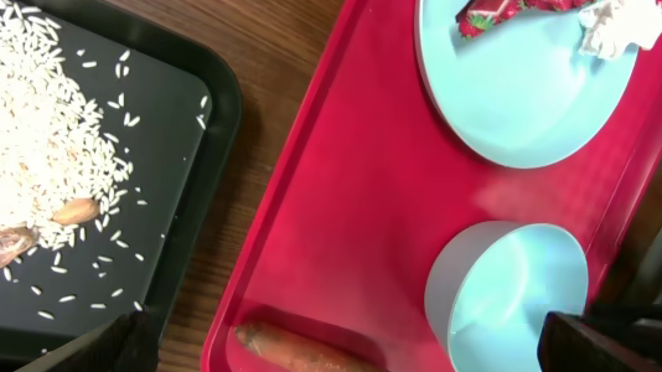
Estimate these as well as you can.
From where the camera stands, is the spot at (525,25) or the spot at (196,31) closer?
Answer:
spot at (196,31)
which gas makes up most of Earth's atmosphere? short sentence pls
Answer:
Nitrogen makes up most of Earth's atmosphere.
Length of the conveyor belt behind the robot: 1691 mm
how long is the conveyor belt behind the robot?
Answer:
The conveyor belt is 1691 mm long.
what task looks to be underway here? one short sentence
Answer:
It looks like food items are being picked up or sorted between trays and dishes.
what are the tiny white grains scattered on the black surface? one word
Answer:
Rice
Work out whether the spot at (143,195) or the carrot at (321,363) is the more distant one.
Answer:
carrot at (321,363)
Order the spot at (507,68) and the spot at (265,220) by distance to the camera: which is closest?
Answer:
spot at (265,220)
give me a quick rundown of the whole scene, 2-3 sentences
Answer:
A black tray with loose white grains and a couple of brown nut-like pieces sits on a dark wood surface at the left. Beside it is a red tray holding a pale blue plate, a cup or bowl that's pale blue inside, and an orange, carrot-like item. Dark gripper tips show at the bottom corners.
